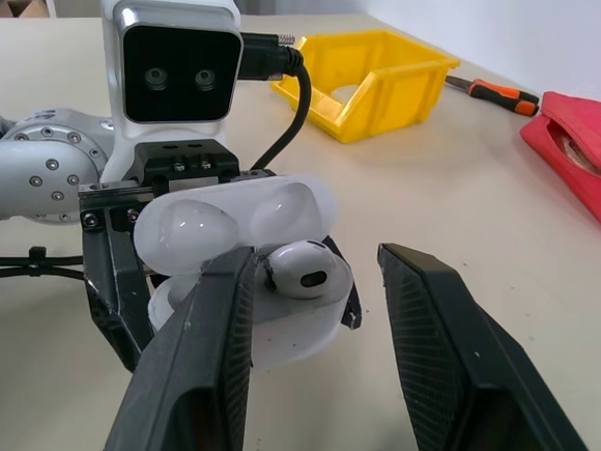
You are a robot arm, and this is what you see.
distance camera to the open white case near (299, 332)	11.4 cm
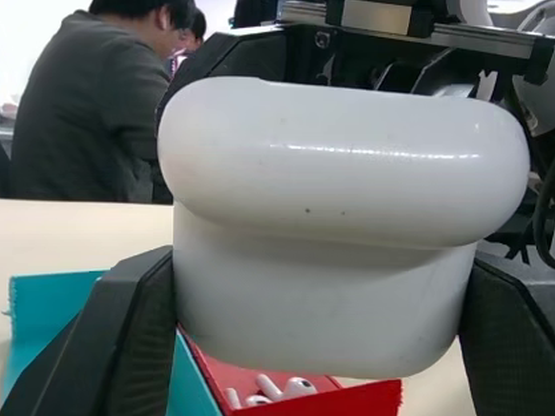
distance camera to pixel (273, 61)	15.1 cm
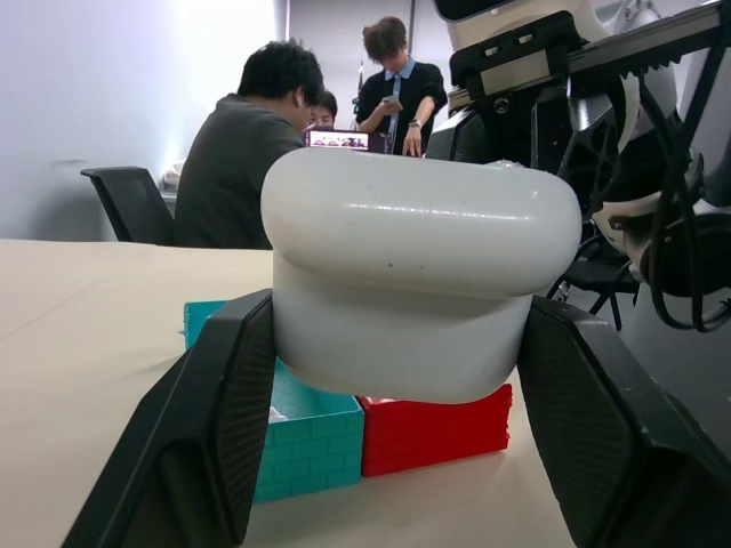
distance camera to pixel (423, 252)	7.3 cm
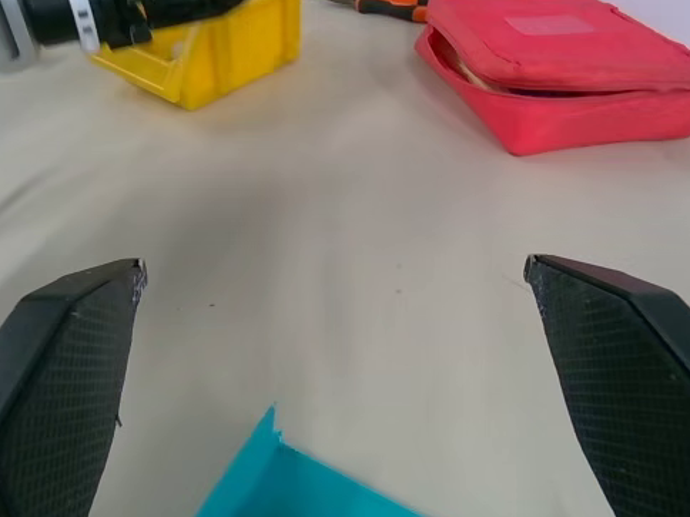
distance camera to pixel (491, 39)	47.8 cm
